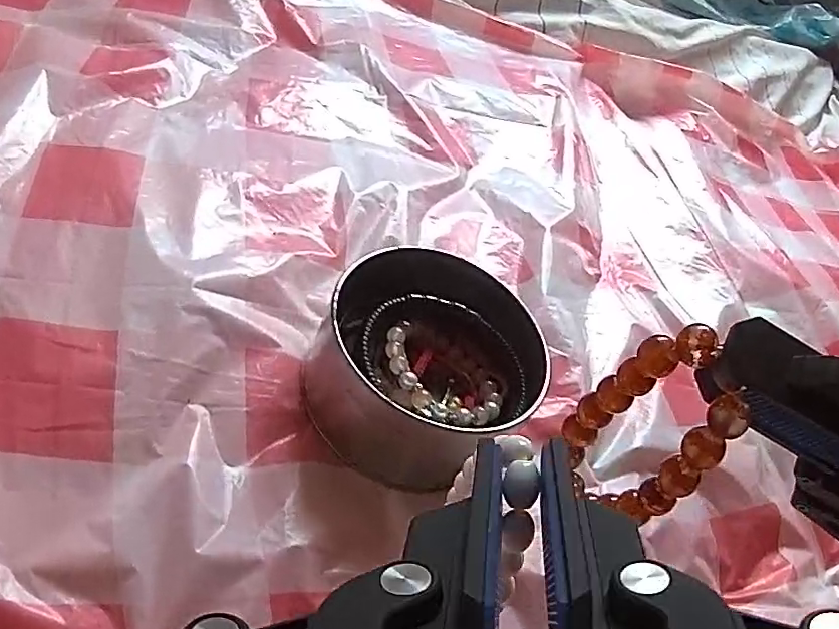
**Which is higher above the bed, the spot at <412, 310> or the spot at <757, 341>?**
The spot at <757, 341> is higher.

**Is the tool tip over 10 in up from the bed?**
No

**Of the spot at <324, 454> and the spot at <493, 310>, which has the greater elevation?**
The spot at <493, 310> is higher.

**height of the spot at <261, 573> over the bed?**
It's 0.0 in up.

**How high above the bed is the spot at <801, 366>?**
It's 6.0 in up.

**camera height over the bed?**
The camera is at 8.8 in.

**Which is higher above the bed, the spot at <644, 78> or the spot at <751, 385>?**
The spot at <751, 385> is higher.

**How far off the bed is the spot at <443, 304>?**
Its height is 0.7 in.

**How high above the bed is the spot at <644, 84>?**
It's 0.7 in up.

